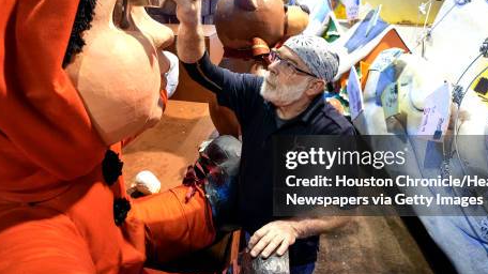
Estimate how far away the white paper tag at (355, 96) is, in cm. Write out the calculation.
Endpoints: (351, 67), (357, 116)
Physical span ≈ 24.4 cm
Span in pixels = √((357 - 351)² + (116 - 67)²) = 49 px
Focal length ≈ 320 px
Depth = focal length · physical span / span in pixels = 320 · 24.4 / 49 = 159.3 cm
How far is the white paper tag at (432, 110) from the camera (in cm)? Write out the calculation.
Endpoints: (446, 82), (433, 137)
Physical span ≈ 17.5 cm
Span in pixels = √((446 - 433)² + (137 - 82)²) = 57 px
Depth = focal length · physical span / span in pixels = 320 · 17.5 / 57 = 98.2 cm
